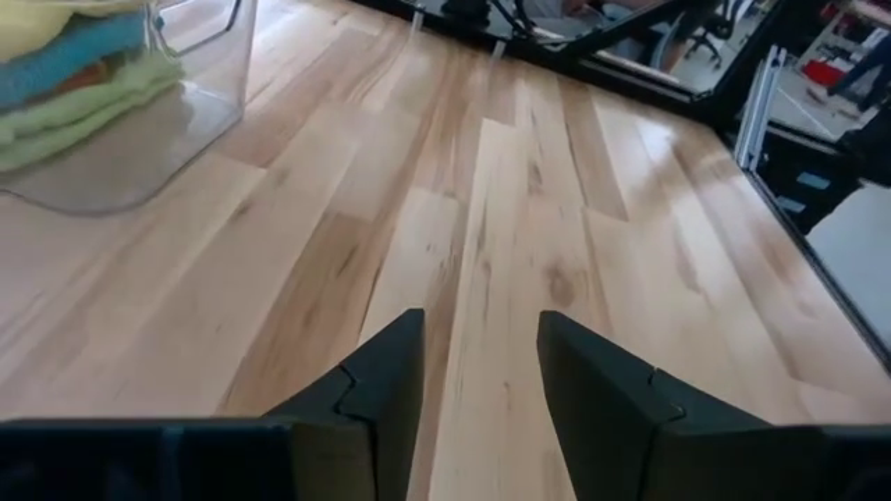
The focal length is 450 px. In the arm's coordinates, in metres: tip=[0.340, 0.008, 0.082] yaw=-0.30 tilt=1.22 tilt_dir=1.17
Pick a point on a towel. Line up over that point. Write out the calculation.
Towel: pixel (91, 39)
Spot straight below the gripper: (405, 491)
Offset right in the picture ≈ -0.205 m
Offset up in the picture ≈ 0.195 m
Picture right, in the arm's axes = (cos(yaw), sin(yaw)) = (cos(-0.30), sin(-0.30)) = (0.955, -0.296)
Picture up, in the arm's axes = (-sin(yaw), cos(yaw)) = (0.296, 0.955)
Move = offset right × picture right + offset up × picture up = -0.205 × (0.955, -0.296) + 0.195 × (0.296, 0.955) = (-0.138, 0.247) m
New position = tip + move = (0.340, 0.008) + (-0.138, 0.247) = (0.202, 0.255) m
Distance to move = √((-0.138)² + 0.247²) = 0.283 m
Lined up before the move (within 0.02 m)? 0.283 ≥ 0.02, so no
